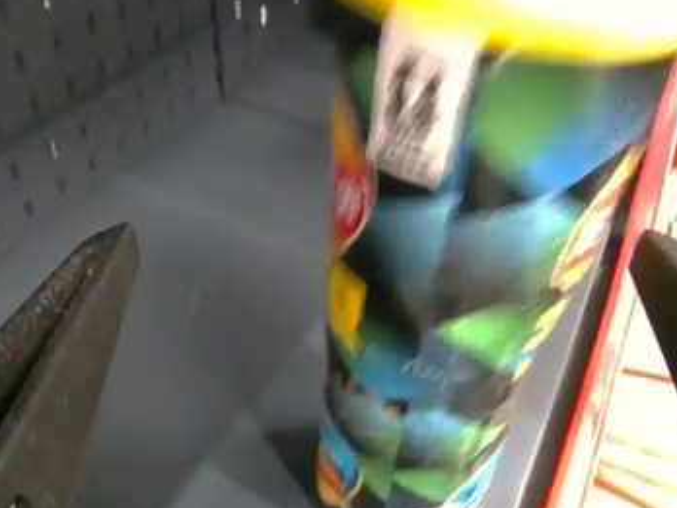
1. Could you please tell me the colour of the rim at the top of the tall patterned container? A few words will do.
Bright yellow
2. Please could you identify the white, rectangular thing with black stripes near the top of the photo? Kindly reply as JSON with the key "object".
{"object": "barcode sticker"}
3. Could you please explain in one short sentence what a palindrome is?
A palindrome is a word or phrase that reads the same forwards and backwards, such as "level".
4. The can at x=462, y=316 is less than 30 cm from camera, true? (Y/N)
Y
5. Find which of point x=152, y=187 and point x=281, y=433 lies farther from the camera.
Point x=152, y=187
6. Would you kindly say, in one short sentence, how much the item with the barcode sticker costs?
I'm afraid I can't tell its price from the photo.
